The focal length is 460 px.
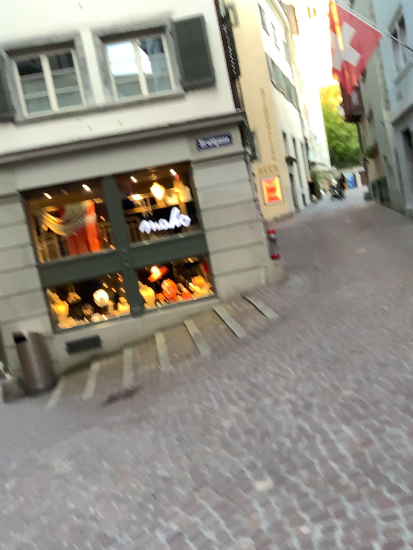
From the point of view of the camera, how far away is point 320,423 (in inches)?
134

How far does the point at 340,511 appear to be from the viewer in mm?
2348

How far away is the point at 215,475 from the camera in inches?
123

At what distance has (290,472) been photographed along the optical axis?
2.86 meters

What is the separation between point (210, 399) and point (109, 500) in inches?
67.8

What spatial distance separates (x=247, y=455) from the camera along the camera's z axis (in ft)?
10.8

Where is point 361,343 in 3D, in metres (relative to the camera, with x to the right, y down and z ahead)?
(1.67, 0.80, 4.93)

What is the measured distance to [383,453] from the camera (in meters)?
2.75

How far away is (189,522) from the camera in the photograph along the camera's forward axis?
2658 mm

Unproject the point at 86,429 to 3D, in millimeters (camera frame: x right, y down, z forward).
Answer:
(-1287, 1734, 4969)

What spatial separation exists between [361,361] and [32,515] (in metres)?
3.12

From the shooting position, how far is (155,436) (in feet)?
13.9

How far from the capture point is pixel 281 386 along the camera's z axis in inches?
175

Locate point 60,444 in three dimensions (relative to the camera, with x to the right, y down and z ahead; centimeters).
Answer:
(-149, 181, 474)
